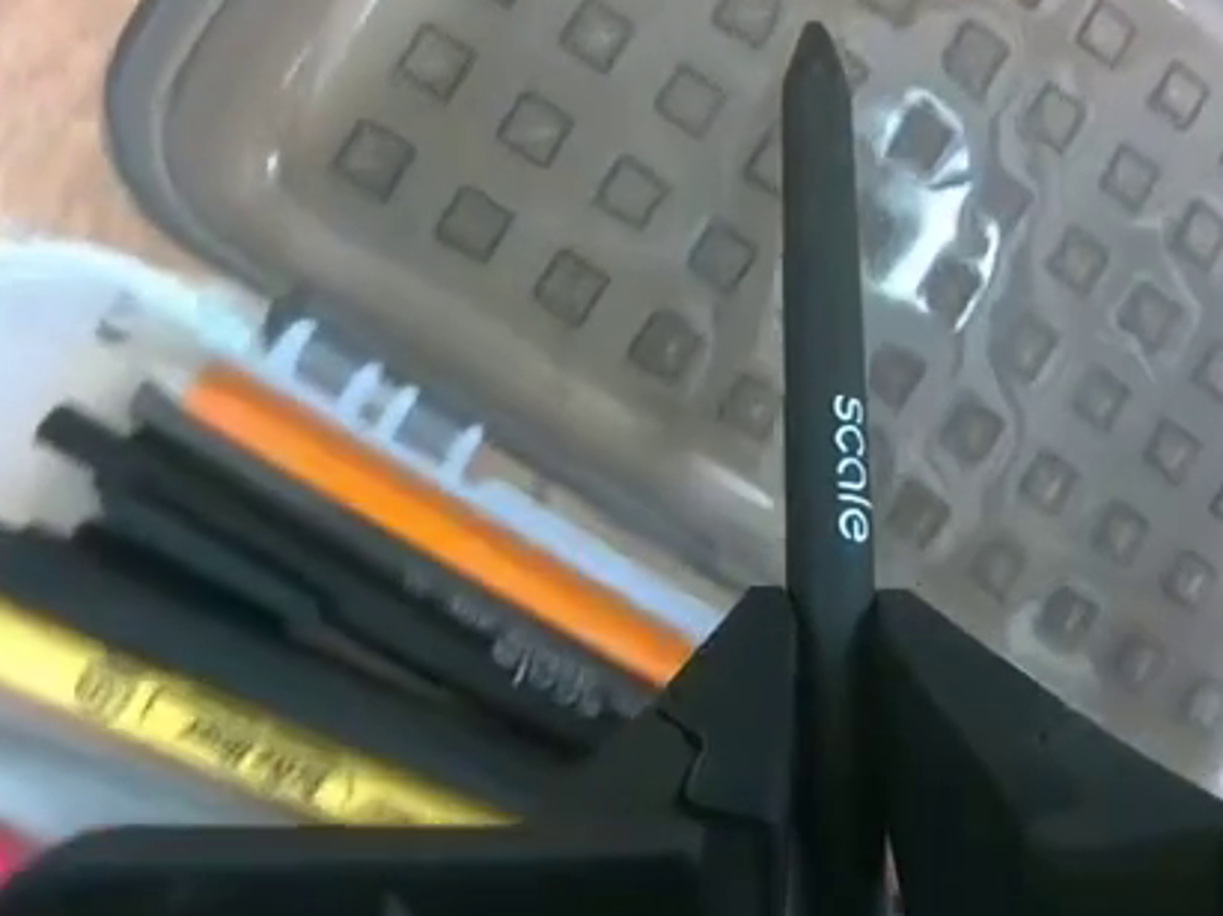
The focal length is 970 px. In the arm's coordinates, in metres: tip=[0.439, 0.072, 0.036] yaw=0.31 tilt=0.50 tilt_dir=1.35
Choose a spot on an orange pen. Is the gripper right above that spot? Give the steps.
Orange pen: at (444, 527)
Spot straight below the gripper: (717, 597)
Error right in the image ~ -0.042 m
Error up in the image ~ 0.011 m
Image right, in the arm's axes = (cos(yaw), sin(yaw)) = (cos(0.31), sin(0.31)) = (0.952, 0.305)
Image up, in the arm's axes = (-sin(yaw), cos(yaw)) = (-0.305, 0.952)
Move = error right * image right + error up * image up = -0.042 * (0.952, 0.305) + 0.011 * (-0.305, 0.952) = (-0.043, -0.002) m
Goal = tip + move = (0.439, 0.072) + (-0.043, -0.002) = (0.396, 0.070) m
Length of the move = sqrt((-0.043)**2 + (-0.002)**2) = 0.043 m
Lined up (within 0.02 m)? 0.043 >= 0.02, so no
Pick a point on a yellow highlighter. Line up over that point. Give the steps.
Yellow highlighter: at (194, 706)
Spot straight below the gripper: (717, 597)
Error right in the image ~ -0.073 m
Error up in the image ~ -0.012 m
Image right, in the arm's axes = (cos(yaw), sin(yaw)) = (cos(0.31), sin(0.31)) = (0.952, 0.305)
Image up, in the arm's axes = (-sin(yaw), cos(yaw)) = (-0.305, 0.952)
Move = error right * image right + error up * image up = -0.073 * (0.952, 0.305) + (-0.012) * (-0.305, 0.952) = (-0.066, -0.034) m
Goal = tip + move = (0.439, 0.072) + (-0.066, -0.034) = (0.373, 0.038) m
Length of the move = sqrt((-0.066)**2 + (-0.034)**2) = 0.074 m
Lined up already (within 0.02 m)? 0.074 >= 0.02, so no
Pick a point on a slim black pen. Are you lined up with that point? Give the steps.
Slim black pen: at (816, 367)
Spot straight below the gripper: (717, 597)
Error right in the image ~ -0.003 m
Error up in the image ~ 0.028 m
Image right, in the arm's axes = (cos(yaw), sin(yaw)) = (cos(0.31), sin(0.31)) = (0.952, 0.305)
Image up, in the arm's axes = (-sin(yaw), cos(yaw)) = (-0.305, 0.952)
Move = error right * image right + error up * image up = -0.003 * (0.952, 0.305) + 0.028 * (-0.305, 0.952) = (-0.011, 0.026) m
Goal = tip + move = (0.439, 0.072) + (-0.011, 0.026) = (0.428, 0.098) m
Length of the move = sqrt((-0.011)**2 + 0.026**2) = 0.028 m
Lined up (within 0.02 m)? 0.028 >= 0.02, so no
